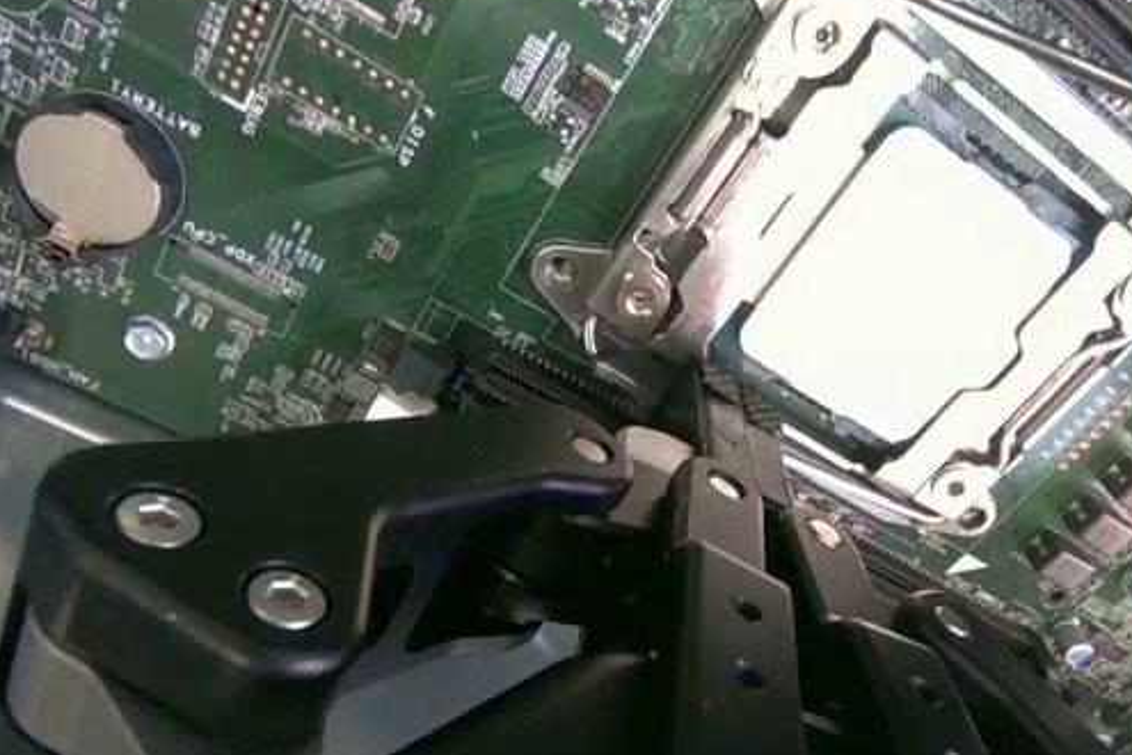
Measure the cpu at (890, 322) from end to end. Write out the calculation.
Actual size ~ 4.4 cm
Edge pixels: (828, 405), (996, 182)
Size in the image = sqrt((996 - 828)**2 + (405 - 182)**2) = 279 px
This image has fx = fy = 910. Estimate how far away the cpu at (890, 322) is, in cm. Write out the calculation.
Depth = focal length * actual size / size in the image = 910 * 4.4 / 279 = 14.4 cm
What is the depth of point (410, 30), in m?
0.129
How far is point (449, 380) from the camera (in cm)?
14.3
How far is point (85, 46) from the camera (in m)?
0.128
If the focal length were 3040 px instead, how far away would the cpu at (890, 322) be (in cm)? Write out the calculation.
Depth = focal length * actual size / size in the image = 3040 * 4.4 / 279 = 47.9 cm
